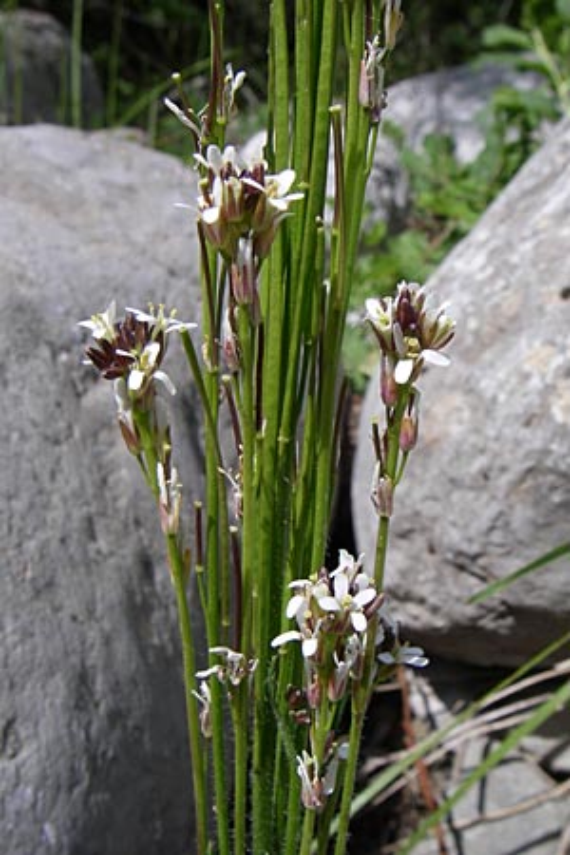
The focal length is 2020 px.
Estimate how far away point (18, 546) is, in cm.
53.2
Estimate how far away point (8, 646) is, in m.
0.512
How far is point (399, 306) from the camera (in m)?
0.386
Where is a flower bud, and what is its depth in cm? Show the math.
Pixel: (382, 493)
Edge pixels: (379, 464), (384, 515)
Size in the image = √((384 - 379)² + (515 - 464)²) = 51 px
Physical size ≈ 1.0 cm
Depth = focal length · physical size / size in the image = 2020 · 1.0 / 51 = 39.6 cm
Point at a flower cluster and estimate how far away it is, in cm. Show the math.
Pixel: (337, 658)
Edge pixels: (310, 808), (354, 559)
Size in the image = √((354 - 310)² + (808 - 559)²) = 253 px
Physical size ≈ 4.9 cm
Depth = focal length · physical size / size in the image = 2020 · 4.9 / 253 = 39.1 cm
